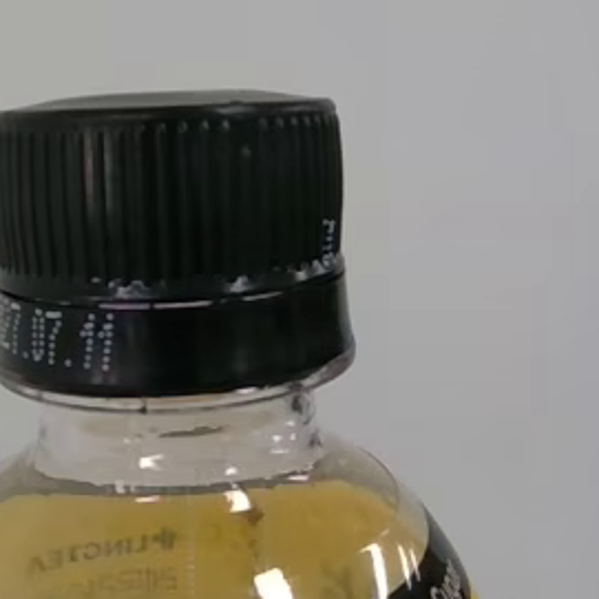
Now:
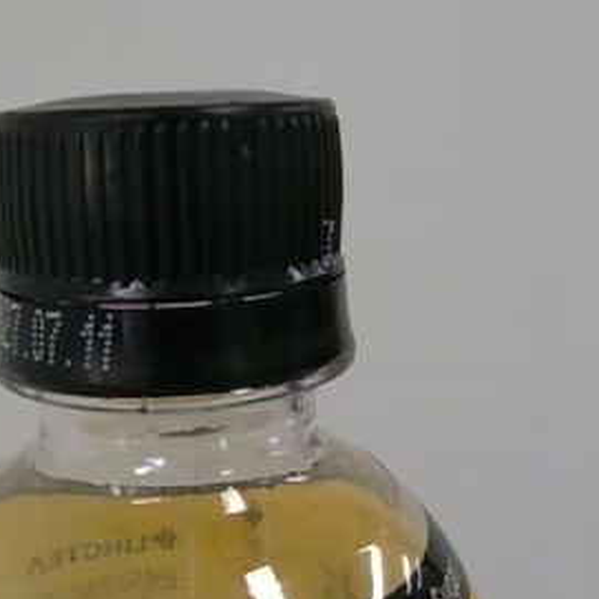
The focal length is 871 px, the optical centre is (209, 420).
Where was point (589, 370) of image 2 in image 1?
[469, 306]
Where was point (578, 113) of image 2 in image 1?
[464, 108]
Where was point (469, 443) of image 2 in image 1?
[372, 362]
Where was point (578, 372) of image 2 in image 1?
[460, 308]
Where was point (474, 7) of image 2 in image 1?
[383, 30]
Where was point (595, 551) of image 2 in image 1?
[472, 446]
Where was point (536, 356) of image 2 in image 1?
[426, 297]
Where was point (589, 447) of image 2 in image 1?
[468, 366]
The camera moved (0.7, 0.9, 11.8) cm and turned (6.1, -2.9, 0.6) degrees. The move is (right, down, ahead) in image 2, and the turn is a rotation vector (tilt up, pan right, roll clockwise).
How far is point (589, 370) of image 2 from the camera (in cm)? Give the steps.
Match in image 1: (469, 306)
Lens distortion: small
With the camera's turn undone = (469, 306) rotated by (-6.1, 2.9, -0.6) degrees = (515, 395)
Disparity in x = 515 - 589 = -74 px
Pixels from centre = 515 - 209 = 306 px
Depth = (focal length × move right - pixels from centre × move ahead) / disparity = (871 × 0.7 - 306 × 11.8) / (-74) = (609.7 - 3610.8) / (-74) = -3001.1 / (-74) = 40.6 cm
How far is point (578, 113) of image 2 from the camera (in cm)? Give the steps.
Match in image 1: (464, 108)
Lens distortion: small
With the camera's turn undone = (464, 108) rotated by (-6.1, 2.9, -0.6) degrees = (501, 202)
Disparity in y = 202 - 113 = 89 px
Pixels from centre = 202 - 420 = -218 px
Depth = (focal length × move down - pixels from centre × move ahead) / disparity = (871 × 0.9 - (-218) × 11.8) / 89 = (783.9 - (-2572.4)) / 89 = 3356.3 / 89 = 37.7 cm
